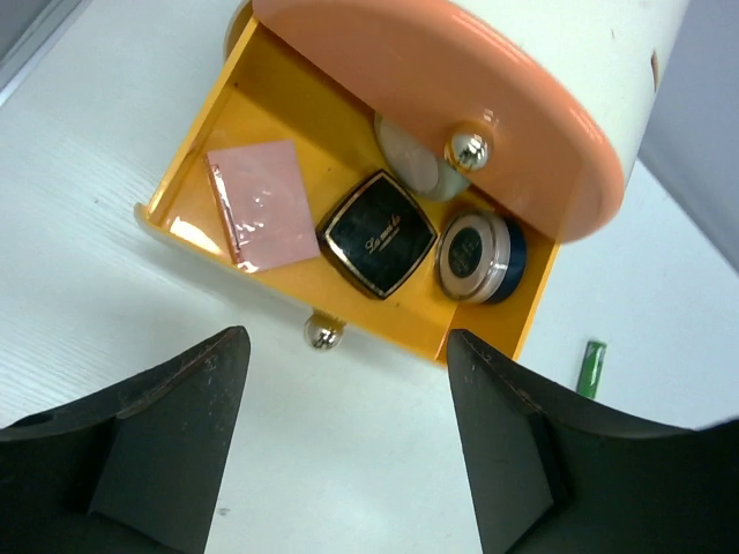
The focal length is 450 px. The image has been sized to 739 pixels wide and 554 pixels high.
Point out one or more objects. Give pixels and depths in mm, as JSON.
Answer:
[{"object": "blue round compact", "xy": [479, 254], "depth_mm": 285}, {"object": "pink square compact", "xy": [263, 203], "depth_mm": 270}, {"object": "black square compact", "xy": [378, 233], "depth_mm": 290}, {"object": "drawer", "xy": [249, 91], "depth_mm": 269}]

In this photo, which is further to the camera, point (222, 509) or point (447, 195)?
point (222, 509)

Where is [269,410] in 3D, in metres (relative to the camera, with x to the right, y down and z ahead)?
(-0.080, 0.106, 0.379)

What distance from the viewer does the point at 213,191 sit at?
0.870 ft

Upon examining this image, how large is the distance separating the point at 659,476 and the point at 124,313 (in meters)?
0.354

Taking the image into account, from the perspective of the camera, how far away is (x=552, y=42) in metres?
0.167

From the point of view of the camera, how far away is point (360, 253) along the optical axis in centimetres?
28.6

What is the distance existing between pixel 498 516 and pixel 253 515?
33.8cm

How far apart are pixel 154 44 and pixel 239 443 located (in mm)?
319

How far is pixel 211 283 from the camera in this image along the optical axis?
0.358m

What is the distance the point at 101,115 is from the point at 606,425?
1.221 feet

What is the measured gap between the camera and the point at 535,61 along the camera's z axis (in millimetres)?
164

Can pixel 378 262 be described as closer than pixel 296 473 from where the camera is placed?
Yes

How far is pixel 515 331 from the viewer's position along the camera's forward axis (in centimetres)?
27.6

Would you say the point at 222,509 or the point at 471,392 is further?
the point at 222,509

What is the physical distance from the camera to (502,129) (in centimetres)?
19.6

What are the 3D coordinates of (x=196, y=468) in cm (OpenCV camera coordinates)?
(-3.9, 4.3, 10.4)

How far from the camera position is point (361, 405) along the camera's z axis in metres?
0.414
